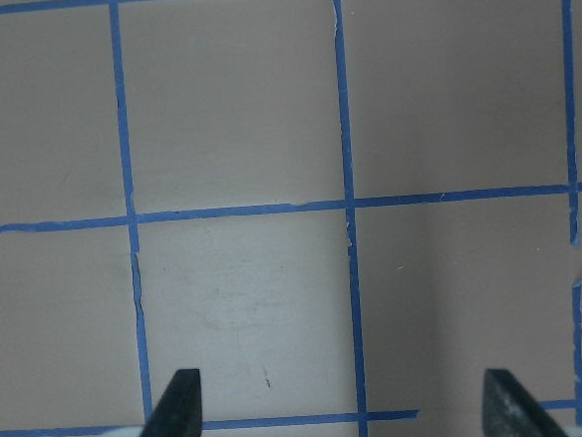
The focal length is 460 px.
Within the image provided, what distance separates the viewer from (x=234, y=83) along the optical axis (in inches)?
19.83

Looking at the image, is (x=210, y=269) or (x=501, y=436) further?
(x=210, y=269)

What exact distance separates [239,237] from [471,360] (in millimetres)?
292

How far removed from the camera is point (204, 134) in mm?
509

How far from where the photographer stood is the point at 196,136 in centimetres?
50.9

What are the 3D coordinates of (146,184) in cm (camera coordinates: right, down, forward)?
(-15.9, -3.8, 51.6)

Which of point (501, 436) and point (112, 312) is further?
point (112, 312)

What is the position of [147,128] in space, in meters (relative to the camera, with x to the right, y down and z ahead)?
(-0.157, -0.099, 0.512)

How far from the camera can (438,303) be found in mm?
508

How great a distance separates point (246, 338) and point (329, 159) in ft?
0.724

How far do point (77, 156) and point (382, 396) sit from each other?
433mm

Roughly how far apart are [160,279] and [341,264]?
202mm

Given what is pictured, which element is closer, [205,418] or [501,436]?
[501,436]

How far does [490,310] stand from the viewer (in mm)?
506

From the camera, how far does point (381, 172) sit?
50.2 centimetres

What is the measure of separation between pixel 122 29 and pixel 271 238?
0.280 metres

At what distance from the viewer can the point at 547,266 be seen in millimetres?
499

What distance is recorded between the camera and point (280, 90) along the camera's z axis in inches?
19.74

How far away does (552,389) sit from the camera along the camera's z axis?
50.7cm

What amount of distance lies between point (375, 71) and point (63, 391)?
50.2 cm

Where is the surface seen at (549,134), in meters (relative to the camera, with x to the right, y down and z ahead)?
(0.278, -0.091, 0.490)
